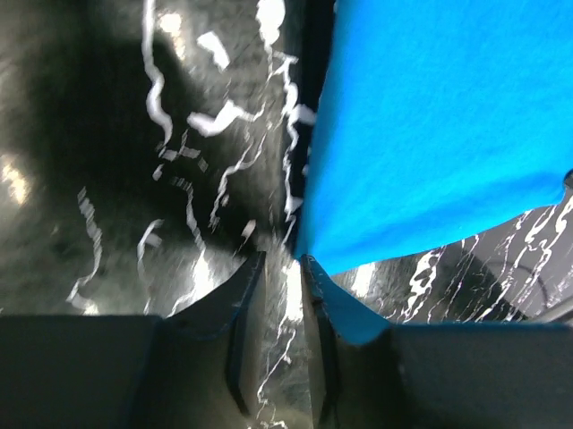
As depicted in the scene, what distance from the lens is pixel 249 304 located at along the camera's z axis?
93 millimetres

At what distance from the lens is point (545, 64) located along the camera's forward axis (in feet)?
0.525

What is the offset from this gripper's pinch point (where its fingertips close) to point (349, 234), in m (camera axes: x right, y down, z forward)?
(0.030, -0.011, 0.012)

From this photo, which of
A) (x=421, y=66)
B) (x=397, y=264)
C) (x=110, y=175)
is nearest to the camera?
(x=110, y=175)

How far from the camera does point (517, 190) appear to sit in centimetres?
21.3

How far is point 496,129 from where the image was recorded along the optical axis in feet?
0.557

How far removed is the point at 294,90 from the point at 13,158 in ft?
0.277

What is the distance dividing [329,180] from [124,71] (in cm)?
8.1

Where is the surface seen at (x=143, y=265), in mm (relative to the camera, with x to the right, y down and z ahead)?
(-53, 18, 129)

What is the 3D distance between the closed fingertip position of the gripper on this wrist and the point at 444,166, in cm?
9.0

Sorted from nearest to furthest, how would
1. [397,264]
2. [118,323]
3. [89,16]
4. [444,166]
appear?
[118,323]
[89,16]
[444,166]
[397,264]

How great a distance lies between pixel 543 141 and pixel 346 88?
145 millimetres

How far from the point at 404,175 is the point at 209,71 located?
0.096 meters

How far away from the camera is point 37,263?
0.110 m

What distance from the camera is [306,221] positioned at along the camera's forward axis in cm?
15.0

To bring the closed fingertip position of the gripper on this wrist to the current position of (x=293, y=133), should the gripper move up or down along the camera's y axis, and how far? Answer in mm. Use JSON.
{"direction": "up", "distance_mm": 50}

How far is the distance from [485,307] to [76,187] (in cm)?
36.1

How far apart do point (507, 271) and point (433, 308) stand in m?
0.090

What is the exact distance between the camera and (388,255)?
0.616 ft

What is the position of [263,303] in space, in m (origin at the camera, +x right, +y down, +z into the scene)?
(-0.010, 0.036, 0.145)

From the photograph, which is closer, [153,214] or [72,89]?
[72,89]

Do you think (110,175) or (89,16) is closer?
(89,16)

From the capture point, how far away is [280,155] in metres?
0.131

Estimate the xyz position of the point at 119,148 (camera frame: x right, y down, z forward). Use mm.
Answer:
(-50, -20, 103)

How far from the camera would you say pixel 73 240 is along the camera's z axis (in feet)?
0.365

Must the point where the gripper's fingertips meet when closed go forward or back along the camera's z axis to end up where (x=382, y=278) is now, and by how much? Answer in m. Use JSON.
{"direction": "forward", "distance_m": 0.065}
